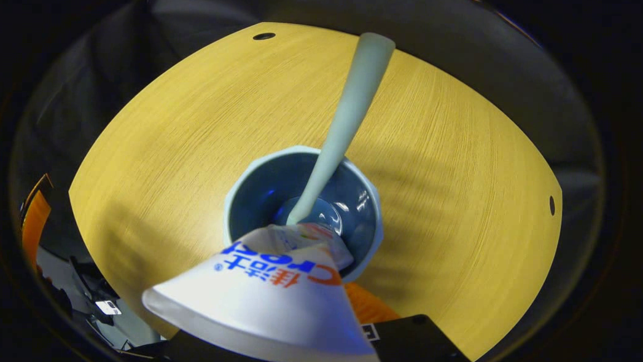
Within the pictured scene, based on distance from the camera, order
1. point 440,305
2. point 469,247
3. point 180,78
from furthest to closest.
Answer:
1. point 180,78
2. point 469,247
3. point 440,305

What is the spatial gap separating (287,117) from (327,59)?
19.1cm

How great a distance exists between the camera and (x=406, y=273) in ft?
0.600

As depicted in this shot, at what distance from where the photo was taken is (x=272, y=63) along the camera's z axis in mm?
294

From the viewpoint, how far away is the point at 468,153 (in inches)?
9.84

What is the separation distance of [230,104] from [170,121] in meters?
0.108

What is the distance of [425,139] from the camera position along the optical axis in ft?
0.819

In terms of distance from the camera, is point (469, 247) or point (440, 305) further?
point (469, 247)

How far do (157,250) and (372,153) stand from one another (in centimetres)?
29.9

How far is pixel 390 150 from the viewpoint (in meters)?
0.236

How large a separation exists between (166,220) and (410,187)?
0.981ft

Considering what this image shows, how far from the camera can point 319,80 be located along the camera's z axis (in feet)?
0.911

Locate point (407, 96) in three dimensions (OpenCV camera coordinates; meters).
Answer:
(0.148, -0.164, 0.283)

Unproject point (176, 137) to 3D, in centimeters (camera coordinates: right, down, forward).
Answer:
(-20.6, -7.5, 22.0)

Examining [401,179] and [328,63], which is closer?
[401,179]

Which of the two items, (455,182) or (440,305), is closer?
(440,305)

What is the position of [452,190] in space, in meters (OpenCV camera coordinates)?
(0.178, 0.011, 0.222)

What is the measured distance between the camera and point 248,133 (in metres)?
0.230

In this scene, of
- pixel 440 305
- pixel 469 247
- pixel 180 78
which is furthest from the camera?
pixel 180 78

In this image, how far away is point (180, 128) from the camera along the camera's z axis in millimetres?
227

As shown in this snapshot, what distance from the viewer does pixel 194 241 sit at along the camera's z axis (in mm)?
174

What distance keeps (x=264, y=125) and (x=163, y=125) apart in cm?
18.0

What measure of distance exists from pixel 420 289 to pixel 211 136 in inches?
13.36
